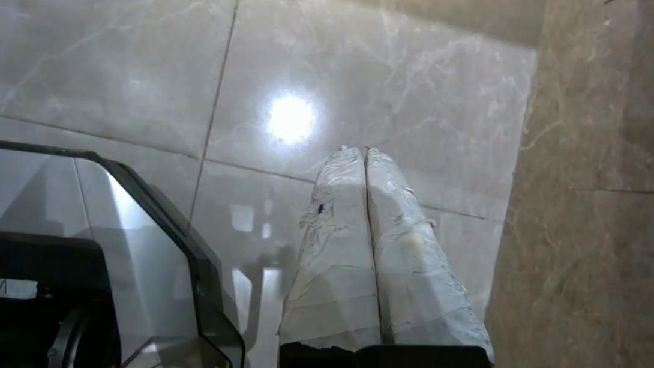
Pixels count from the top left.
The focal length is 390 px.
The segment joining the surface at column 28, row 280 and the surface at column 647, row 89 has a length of 81.1 centimetres.
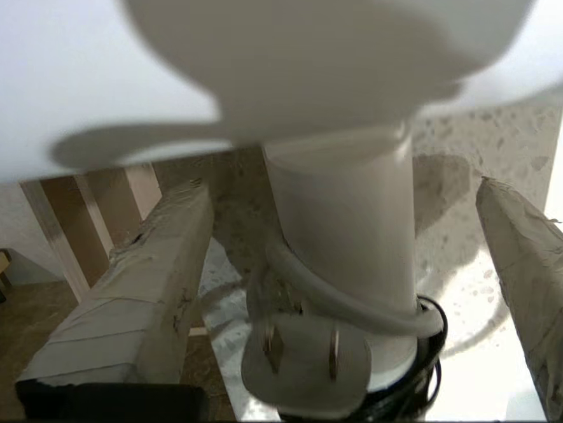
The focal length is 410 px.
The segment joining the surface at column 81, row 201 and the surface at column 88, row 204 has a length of 1.4 centimetres.
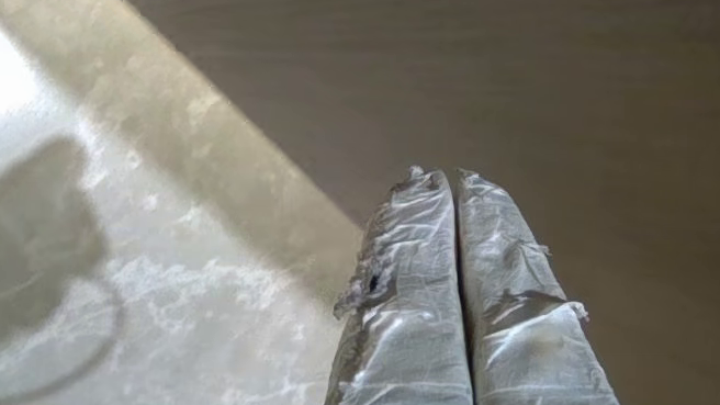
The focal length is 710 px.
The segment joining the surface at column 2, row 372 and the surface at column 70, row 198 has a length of 11.6 centimetres.
